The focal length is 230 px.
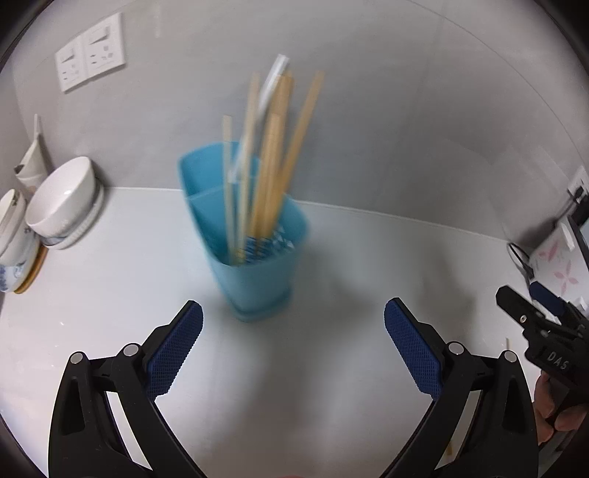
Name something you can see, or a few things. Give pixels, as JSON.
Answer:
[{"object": "blue utensil holder", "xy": [254, 257]}]

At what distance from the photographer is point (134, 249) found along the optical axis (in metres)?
0.286

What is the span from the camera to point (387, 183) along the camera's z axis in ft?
1.095

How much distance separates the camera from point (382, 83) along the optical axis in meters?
0.207

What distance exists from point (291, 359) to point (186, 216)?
0.262 meters

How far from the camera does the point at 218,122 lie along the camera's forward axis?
26.4 cm

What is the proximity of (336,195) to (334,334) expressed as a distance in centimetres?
22.0

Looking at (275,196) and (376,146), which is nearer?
(275,196)

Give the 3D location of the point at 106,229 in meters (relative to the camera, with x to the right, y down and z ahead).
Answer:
(-0.327, -0.022, 0.298)

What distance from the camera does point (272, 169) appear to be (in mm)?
201

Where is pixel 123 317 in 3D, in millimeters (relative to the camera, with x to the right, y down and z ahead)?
(-224, 102, 225)

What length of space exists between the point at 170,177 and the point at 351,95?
31.5 centimetres

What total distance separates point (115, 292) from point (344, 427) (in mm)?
345

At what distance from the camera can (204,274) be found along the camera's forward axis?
28.1 cm

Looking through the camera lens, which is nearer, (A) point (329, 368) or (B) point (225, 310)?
(A) point (329, 368)

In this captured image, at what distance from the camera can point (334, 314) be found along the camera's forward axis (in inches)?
10.62

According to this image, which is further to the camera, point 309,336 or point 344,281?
point 344,281

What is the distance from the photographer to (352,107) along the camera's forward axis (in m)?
0.239
